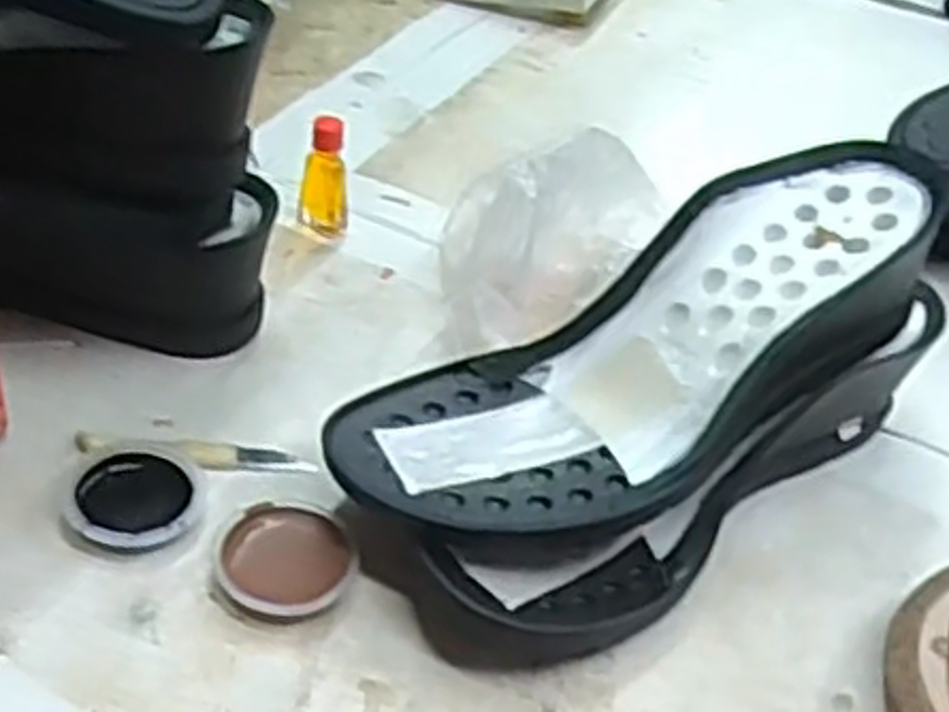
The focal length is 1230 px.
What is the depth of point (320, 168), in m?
0.531
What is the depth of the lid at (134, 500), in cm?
40.9
